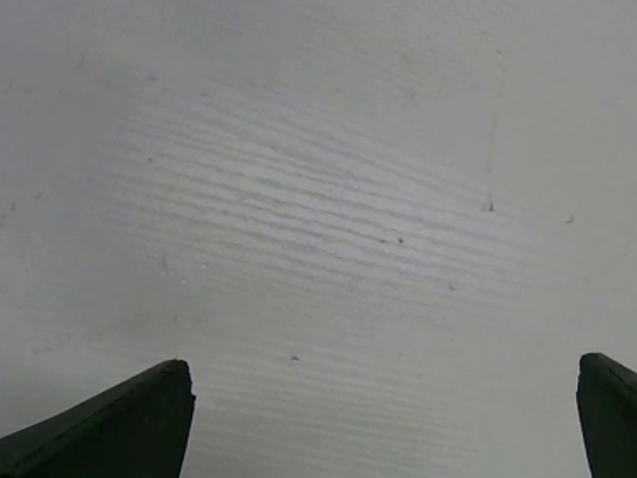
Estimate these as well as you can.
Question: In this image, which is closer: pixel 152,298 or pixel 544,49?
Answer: Pixel 152,298 is closer to the camera.

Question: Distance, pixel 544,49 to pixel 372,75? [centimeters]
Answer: 7.8cm

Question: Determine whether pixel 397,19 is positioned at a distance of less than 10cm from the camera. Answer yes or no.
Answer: No

